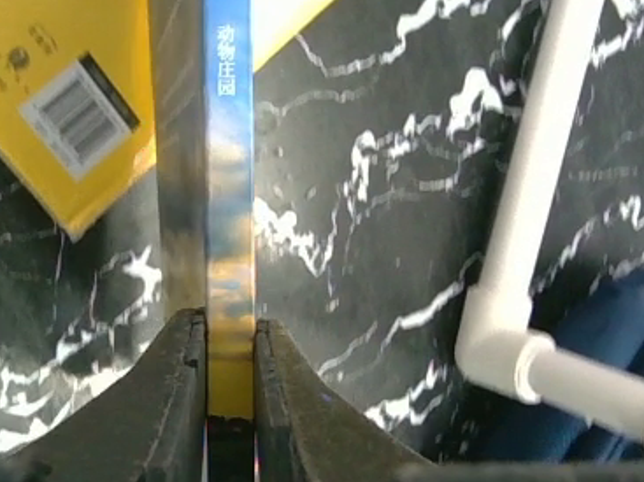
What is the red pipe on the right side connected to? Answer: The pipe on the right is white, not red, and it joins another white pipe at an elbow fitting.
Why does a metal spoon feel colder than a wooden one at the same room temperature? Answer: Metal conducts heat away from your hand faster than wood does.
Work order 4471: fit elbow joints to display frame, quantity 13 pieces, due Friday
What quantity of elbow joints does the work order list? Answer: The work order lists 13 pieces.
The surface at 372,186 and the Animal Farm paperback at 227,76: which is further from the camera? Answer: In this photo, of the surface at 372,186 and the Animal Farm paperback at 227,76, the more distant one is the surface at 372,186.
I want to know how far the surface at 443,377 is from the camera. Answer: The distance between the lens and the surface at 443,377 is 42.4 cm.
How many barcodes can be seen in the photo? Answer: There is one barcode.
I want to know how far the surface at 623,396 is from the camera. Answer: Seen from the camera, the surface at 623,396 lies at a depth of 34.7 cm.
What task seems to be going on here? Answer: Picking up or placing a book
